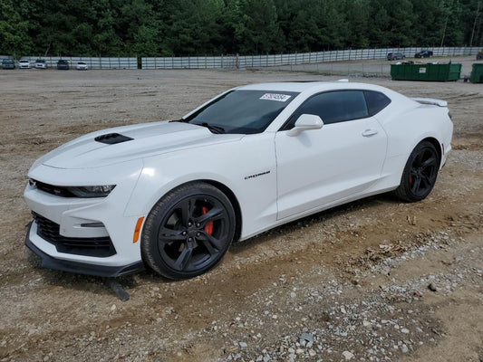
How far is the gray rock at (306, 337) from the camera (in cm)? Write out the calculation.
Endpoints: (299, 337), (313, 339)
Real size ~ 9.1 cm
Apparent size = sqrt((313 - 299)**2 + (339 - 337)**2) = 14 px
Focal length ~ 390 px
Distance from the camera = focal length * real size / apparent size = 390 * 9.1 / 14 = 253.5 cm
